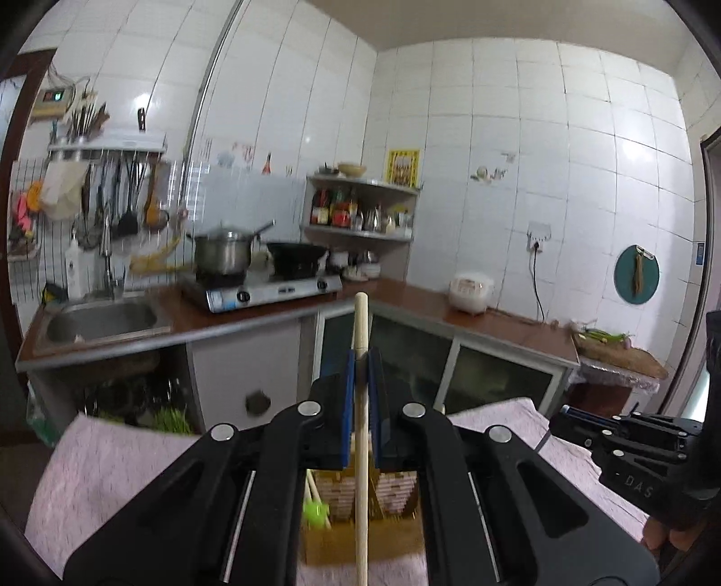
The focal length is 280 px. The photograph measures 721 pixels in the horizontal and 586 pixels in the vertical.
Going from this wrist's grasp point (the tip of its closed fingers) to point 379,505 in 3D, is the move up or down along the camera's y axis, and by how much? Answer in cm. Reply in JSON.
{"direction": "down", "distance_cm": 22.8}

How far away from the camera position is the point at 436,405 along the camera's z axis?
122.4 centimetres

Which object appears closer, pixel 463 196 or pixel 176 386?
pixel 176 386

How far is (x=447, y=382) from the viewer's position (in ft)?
3.901

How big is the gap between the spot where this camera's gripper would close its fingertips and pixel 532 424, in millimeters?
627

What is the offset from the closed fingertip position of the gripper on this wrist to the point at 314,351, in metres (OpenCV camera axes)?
(-0.208, 0.256, 1.105)

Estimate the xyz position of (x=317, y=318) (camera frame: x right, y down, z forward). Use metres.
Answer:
(-0.186, 0.130, 1.194)

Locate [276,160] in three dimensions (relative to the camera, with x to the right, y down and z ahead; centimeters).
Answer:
(-48.4, -73.7, 144.8)

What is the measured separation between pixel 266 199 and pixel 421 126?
1.173 meters

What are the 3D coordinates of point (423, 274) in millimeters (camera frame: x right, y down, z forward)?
(425, -91, 1828)

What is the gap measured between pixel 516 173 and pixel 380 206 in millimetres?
906

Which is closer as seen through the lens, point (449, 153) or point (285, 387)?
point (285, 387)

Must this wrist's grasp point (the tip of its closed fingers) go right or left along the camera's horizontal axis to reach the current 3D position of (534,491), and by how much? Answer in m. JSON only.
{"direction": "right", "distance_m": 0.045}

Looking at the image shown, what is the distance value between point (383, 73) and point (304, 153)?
108.3 cm

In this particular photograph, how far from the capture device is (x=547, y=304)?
4.461 ft

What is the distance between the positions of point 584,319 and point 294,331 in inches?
62.81

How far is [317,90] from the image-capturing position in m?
1.499

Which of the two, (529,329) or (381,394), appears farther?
(529,329)

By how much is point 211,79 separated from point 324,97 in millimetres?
834

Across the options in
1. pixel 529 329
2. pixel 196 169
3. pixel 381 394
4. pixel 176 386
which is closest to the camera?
pixel 381 394

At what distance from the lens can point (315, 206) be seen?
1.723 meters

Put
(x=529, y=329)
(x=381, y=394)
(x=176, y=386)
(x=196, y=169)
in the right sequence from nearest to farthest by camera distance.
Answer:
(x=381, y=394) → (x=176, y=386) → (x=196, y=169) → (x=529, y=329)

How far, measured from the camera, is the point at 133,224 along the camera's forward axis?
803 mm

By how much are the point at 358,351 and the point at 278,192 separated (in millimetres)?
1602

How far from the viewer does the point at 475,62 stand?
1357 millimetres

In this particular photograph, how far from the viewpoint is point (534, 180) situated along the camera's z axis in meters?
1.323

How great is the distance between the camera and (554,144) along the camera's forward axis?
47.10 inches
